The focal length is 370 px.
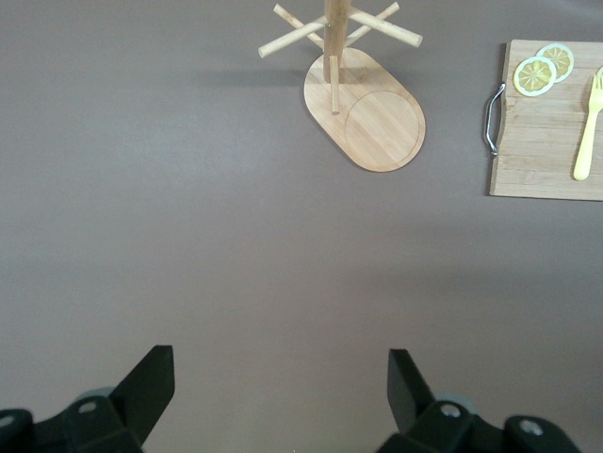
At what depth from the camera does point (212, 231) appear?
0.63 m

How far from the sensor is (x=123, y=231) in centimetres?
63.6

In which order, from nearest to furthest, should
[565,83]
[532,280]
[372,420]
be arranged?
[565,83]
[532,280]
[372,420]

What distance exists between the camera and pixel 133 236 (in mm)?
636

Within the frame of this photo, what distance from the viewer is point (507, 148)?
22.74 inches

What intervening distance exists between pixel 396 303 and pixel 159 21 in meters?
0.61

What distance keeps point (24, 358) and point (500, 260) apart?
2.872 feet

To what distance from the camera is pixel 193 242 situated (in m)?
0.63

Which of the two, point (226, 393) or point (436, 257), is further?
point (226, 393)

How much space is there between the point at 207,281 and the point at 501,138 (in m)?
0.54

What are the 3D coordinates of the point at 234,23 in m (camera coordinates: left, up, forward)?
(0.113, 0.334, 0.585)

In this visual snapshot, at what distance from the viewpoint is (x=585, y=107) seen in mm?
565

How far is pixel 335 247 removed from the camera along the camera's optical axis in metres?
0.62

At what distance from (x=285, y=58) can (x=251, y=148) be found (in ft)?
0.51

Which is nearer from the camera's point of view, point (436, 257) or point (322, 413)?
point (436, 257)

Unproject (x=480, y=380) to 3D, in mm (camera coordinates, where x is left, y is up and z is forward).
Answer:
(-314, -267, 645)

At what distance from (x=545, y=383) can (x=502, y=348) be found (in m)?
0.10

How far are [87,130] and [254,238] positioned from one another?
338 millimetres

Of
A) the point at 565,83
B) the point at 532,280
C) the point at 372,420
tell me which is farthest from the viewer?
the point at 372,420

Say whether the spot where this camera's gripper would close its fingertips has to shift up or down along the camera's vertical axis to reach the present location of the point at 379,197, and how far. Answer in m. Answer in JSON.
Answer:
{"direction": "up", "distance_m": 0.117}

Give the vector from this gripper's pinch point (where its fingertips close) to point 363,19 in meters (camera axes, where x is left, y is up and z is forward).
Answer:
(-0.069, 0.274, 0.199)

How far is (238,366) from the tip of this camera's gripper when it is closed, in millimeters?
540

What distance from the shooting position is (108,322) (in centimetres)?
65.9

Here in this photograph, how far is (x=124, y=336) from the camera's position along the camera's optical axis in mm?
661

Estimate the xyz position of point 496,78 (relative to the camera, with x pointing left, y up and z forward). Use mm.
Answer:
(-307, 242, 579)

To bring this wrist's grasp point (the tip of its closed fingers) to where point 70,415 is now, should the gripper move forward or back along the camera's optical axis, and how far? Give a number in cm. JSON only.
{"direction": "back", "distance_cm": 6.3}

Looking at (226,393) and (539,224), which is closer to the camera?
(539,224)
